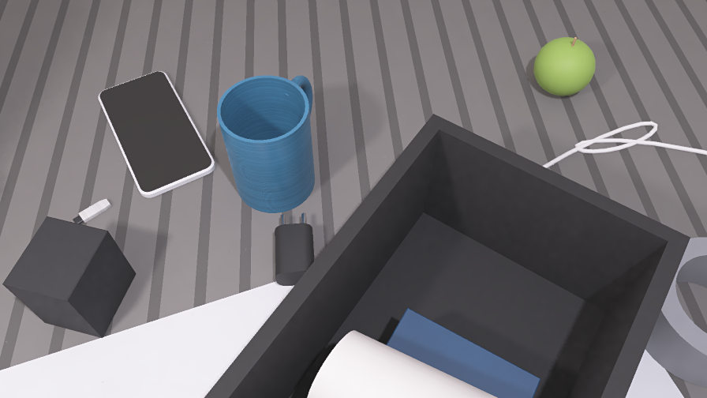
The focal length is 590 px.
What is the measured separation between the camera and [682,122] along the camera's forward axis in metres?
0.616

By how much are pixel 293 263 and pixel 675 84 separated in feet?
1.550

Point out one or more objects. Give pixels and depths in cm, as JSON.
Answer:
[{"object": "mug", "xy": [274, 161], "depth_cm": 48.7}, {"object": "charger", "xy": [293, 250], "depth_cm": 49.8}, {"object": "phone", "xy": [155, 134], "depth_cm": 59.3}]

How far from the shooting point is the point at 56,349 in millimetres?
475

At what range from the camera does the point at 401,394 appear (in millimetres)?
341

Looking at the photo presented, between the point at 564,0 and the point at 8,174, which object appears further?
the point at 564,0

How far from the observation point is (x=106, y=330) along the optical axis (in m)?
0.482

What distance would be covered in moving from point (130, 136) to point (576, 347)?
0.461m

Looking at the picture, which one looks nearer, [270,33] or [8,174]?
[8,174]

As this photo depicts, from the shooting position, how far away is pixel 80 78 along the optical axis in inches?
25.57

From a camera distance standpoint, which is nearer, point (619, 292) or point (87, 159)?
point (619, 292)

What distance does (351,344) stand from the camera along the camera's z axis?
367mm

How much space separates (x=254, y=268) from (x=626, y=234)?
0.987 ft

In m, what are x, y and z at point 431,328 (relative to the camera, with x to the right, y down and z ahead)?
(0.056, 0.093, 0.424)

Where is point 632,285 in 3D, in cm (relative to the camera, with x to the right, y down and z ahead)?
(20.8, 6.4, 43.6)

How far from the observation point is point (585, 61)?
59.5 cm

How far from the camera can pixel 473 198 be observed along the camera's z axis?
0.488m

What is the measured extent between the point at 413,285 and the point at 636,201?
0.775 feet
